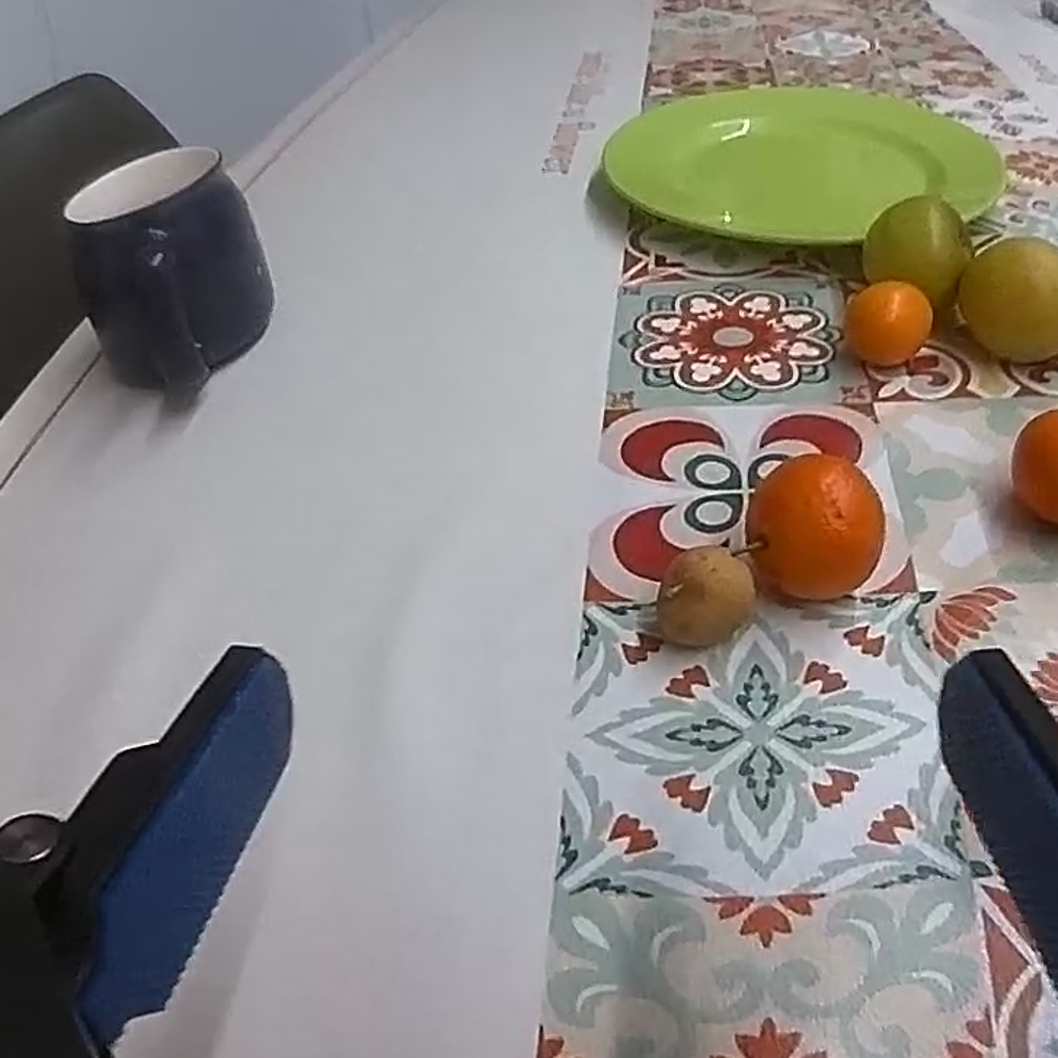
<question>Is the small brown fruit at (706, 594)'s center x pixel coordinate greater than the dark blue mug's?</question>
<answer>yes</answer>
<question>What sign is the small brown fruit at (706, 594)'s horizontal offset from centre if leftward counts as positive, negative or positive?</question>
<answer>negative</answer>
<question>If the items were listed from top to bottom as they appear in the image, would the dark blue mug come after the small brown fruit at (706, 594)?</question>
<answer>no</answer>
